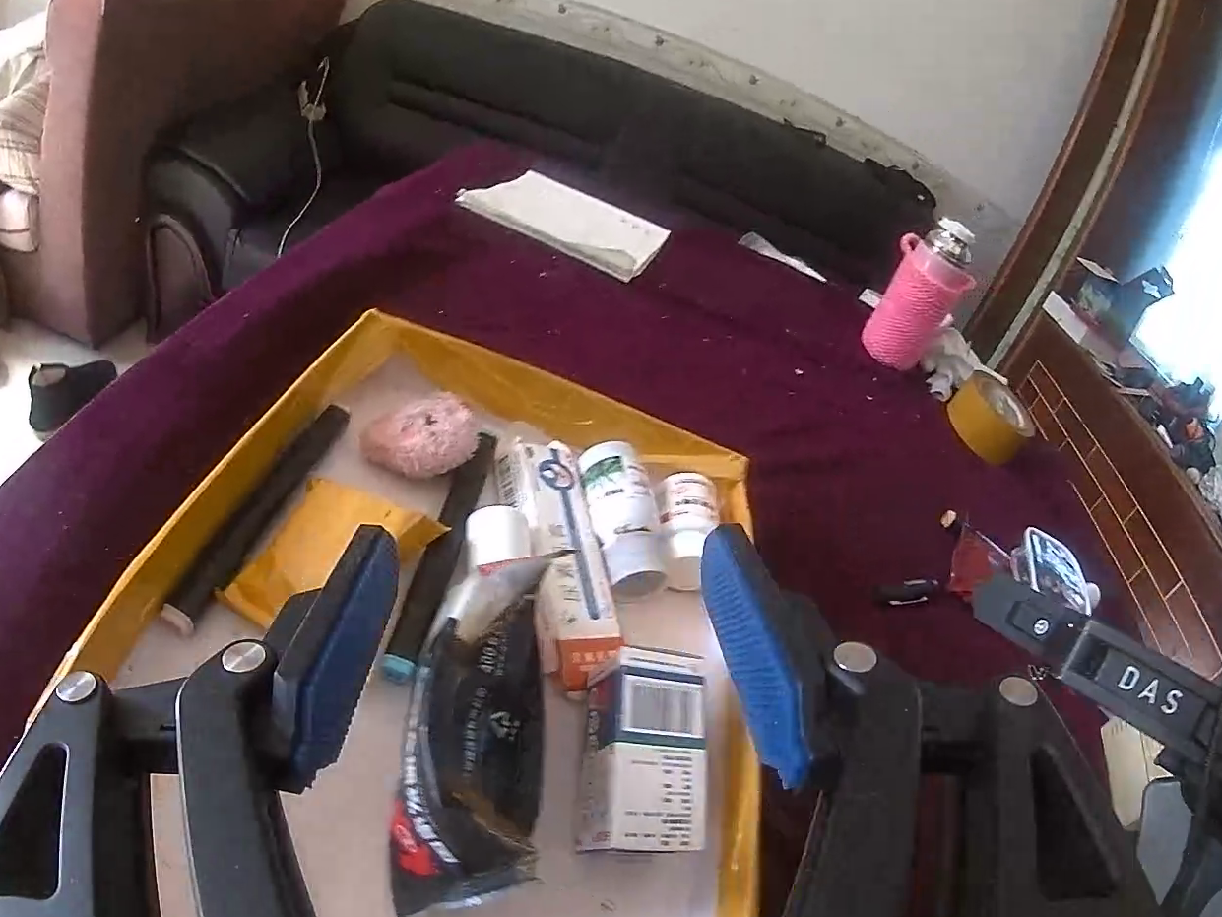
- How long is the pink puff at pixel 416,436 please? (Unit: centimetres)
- Approximately 6.0 cm.
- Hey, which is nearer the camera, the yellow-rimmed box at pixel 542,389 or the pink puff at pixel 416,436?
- The pink puff, I think.
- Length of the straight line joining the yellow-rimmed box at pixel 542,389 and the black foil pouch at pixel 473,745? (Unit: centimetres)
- ~19.6 cm
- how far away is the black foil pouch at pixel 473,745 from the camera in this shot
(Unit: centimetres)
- Depth: 15.9 cm.
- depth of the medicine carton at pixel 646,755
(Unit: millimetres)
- It's about 171 mm away.
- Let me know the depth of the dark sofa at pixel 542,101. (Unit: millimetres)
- Maybe 1418 mm.
